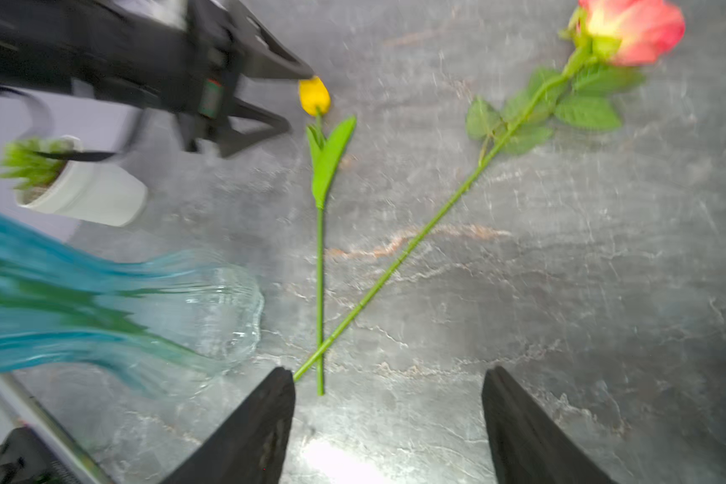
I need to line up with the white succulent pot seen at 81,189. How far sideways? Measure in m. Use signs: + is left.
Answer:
0.359
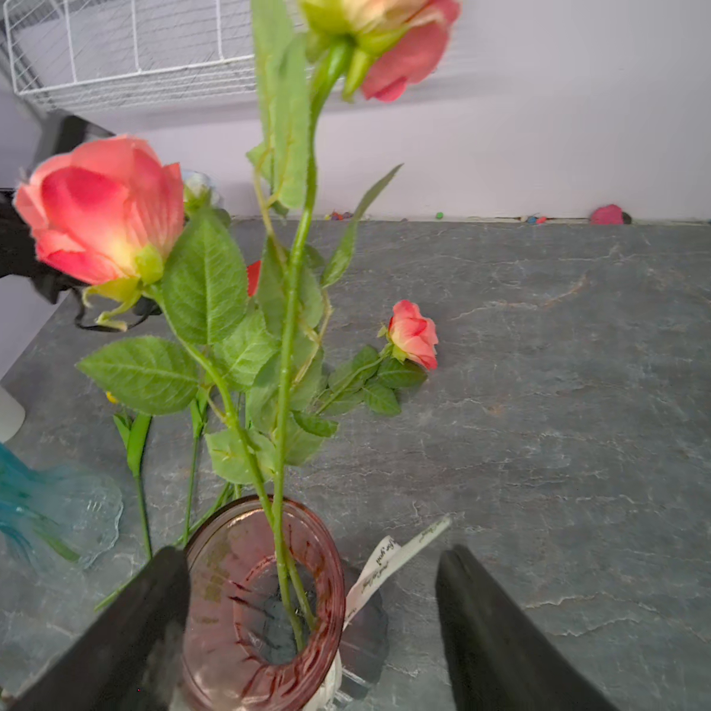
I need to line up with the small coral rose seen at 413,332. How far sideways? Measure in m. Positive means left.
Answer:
-0.123
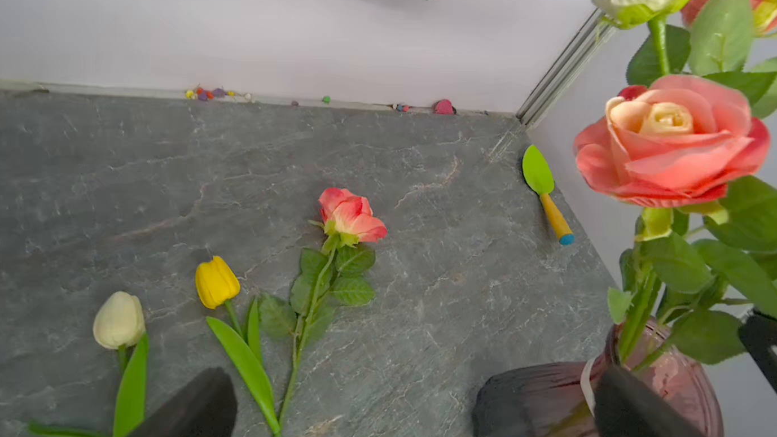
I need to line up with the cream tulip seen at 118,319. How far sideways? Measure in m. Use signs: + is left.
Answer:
0.249
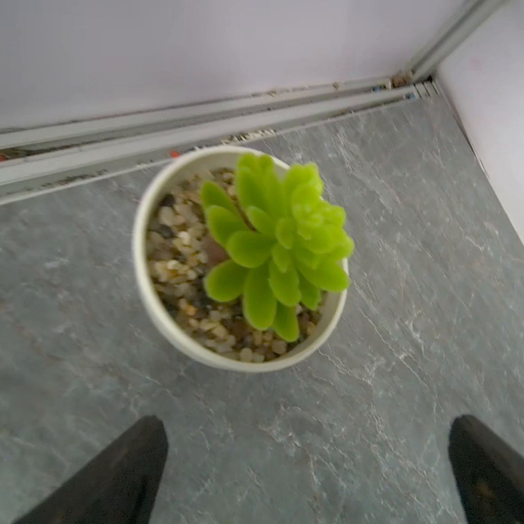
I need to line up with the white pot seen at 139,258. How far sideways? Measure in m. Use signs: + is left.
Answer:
0.055
